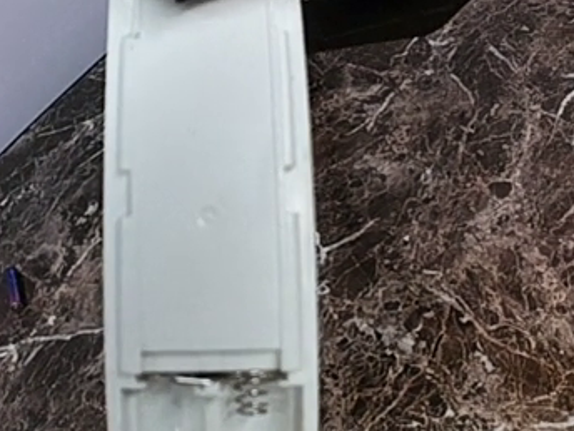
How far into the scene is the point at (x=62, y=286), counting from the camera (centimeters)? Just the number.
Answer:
42.8
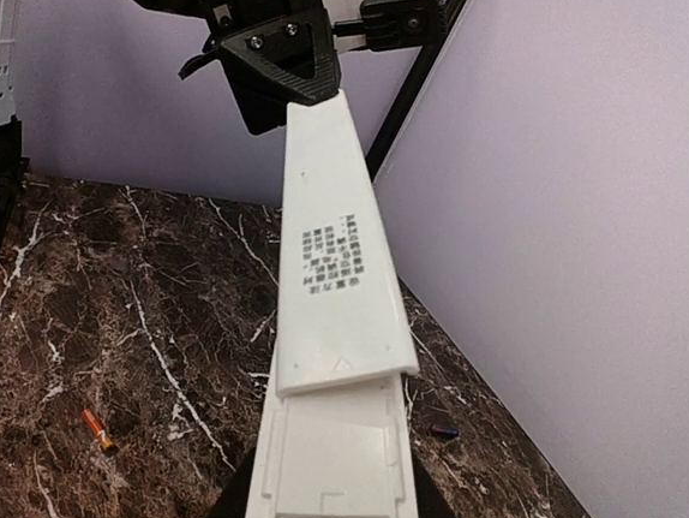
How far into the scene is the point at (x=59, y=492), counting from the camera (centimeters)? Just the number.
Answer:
23.7
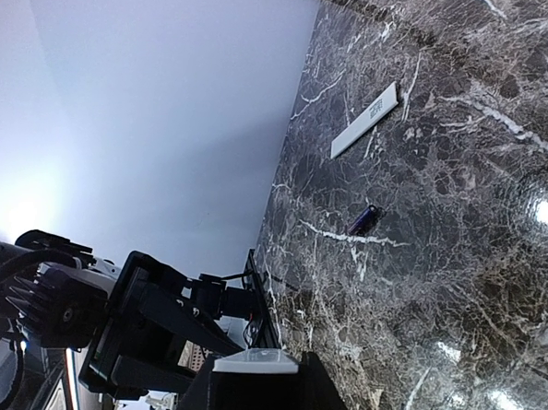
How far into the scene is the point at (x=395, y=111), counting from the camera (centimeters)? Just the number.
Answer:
28.8
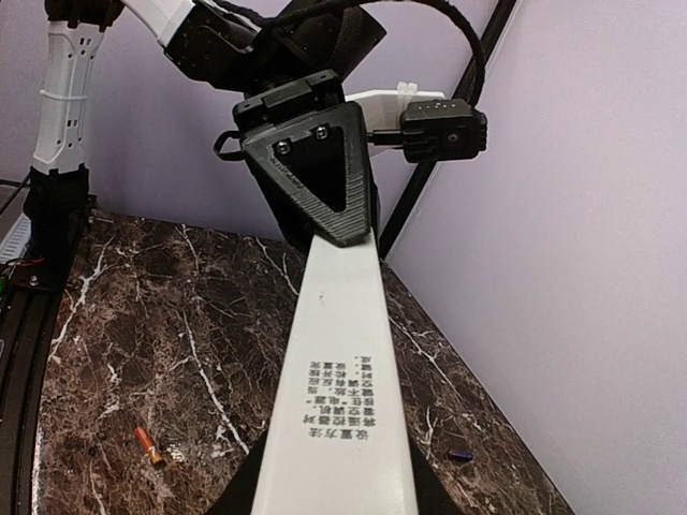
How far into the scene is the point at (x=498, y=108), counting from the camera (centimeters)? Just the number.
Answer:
73.3
